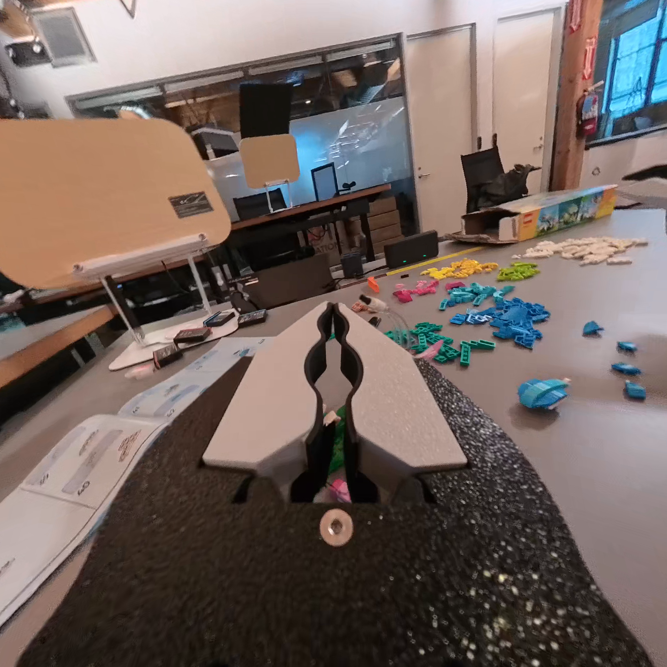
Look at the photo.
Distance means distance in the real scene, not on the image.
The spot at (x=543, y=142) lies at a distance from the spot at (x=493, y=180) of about eight feet.
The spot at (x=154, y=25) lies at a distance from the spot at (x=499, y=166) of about twelve feet.
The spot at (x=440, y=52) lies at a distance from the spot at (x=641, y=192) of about sixteen feet.
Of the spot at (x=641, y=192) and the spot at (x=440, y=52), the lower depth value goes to the spot at (x=641, y=192).
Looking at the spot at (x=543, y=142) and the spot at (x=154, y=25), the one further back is the spot at (x=543, y=142).
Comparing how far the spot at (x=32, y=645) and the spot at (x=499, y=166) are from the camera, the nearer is the spot at (x=32, y=645).
